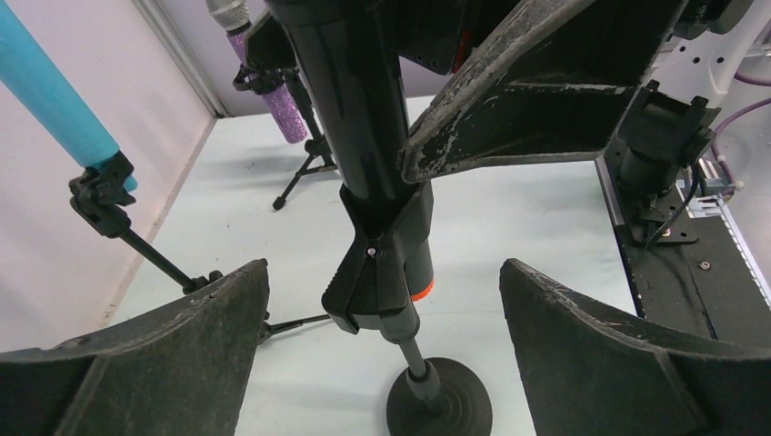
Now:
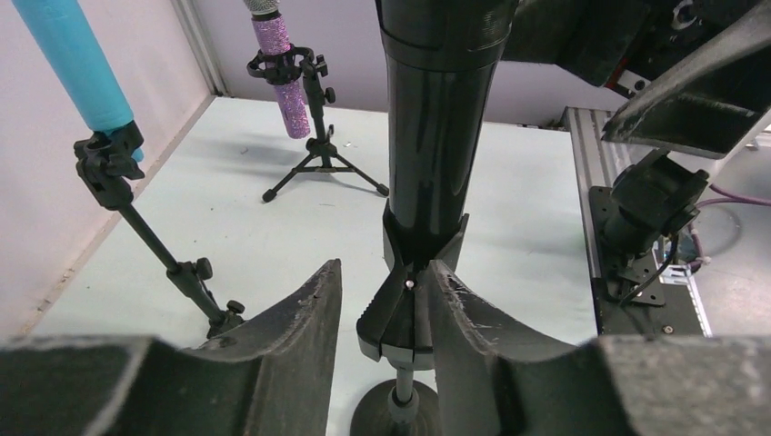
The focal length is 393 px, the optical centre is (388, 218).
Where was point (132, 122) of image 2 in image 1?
[119, 152]
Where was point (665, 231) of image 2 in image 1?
[682, 162]
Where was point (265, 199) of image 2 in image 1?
[276, 207]
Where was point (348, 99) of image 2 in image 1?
hidden
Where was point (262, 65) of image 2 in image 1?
[246, 78]
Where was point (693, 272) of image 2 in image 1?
[726, 201]
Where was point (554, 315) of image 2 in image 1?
[579, 271]
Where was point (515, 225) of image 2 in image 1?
[526, 187]
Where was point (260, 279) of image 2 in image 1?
[281, 284]
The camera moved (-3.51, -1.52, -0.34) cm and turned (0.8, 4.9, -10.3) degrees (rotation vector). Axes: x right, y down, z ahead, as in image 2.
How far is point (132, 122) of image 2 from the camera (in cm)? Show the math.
Same point in image 1: (119, 152)
Lens distortion: small
Without the rotation = (119, 152) rotated by (-0.8, -4.9, 10.3) degrees = (85, 101)
Parallax in x = 85 - 132 = -47 px
Pixels from centre = 85 - 388 = -303 px
Depth = (focal length * move right - pixels from centre * move ahead) / parallax = (393 * (-3.51) - (-303) * (-0.34)) / (-47) = (-1379.43 - 103.02) / (-47) = -1482.45 / (-47) = 31.5 cm
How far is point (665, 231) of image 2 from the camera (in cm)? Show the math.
Same point in image 1: (682, 162)
Lens distortion: small
Without the rotation = (682, 162) rotated by (-0.8, -4.9, 10.3) degrees = (637, 218)
Parallax in x = 637 - 665 = -28 px
Pixels from centre = 637 - 388 = 249 px
Depth = (focal length * move right - pixels from centre * move ahead) / parallax = (393 * (-3.51) - 249 * (-0.34)) / (-28) = (-1379.43 - (-84.66)) / (-28) = -1294.77 / (-28) = 46.2 cm
